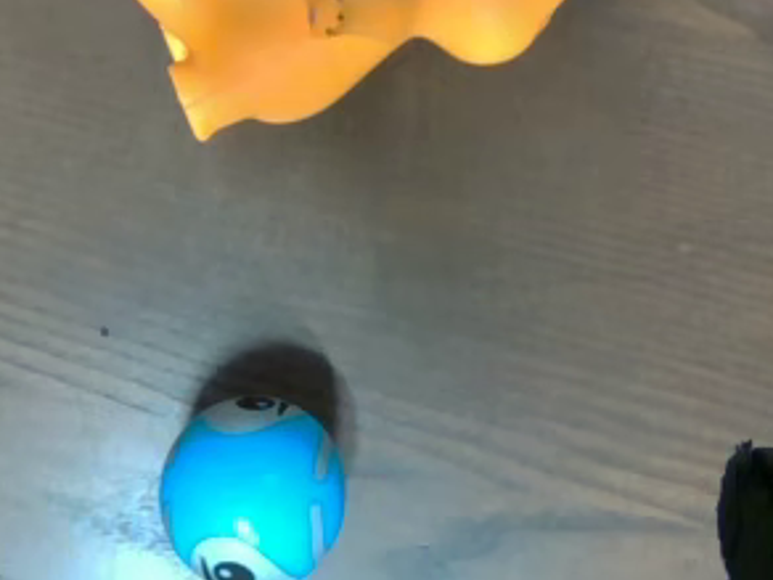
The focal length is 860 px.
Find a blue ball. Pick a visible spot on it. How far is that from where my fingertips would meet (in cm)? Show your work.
Where the fingertips would meet: pixel (299, 493), depth ≈ 9.5 cm
Blue ball: pixel (252, 480), depth ≈ 25.2 cm
Forward = object depth - fingertip depth = 25.2 - 9.5 = 15.7 cm
Right of the fingertips ≈ -1.5 cm
Down from the fingertips ≈ 5.2 cm
Total distance = sqrt(forward^2 + right^2 + down^2) = sqrt(15.7^2 + (-1.5)^2 + 5.2^2) = 16.6 cm
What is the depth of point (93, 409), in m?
0.308
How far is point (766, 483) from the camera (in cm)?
8.7
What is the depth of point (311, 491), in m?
0.256
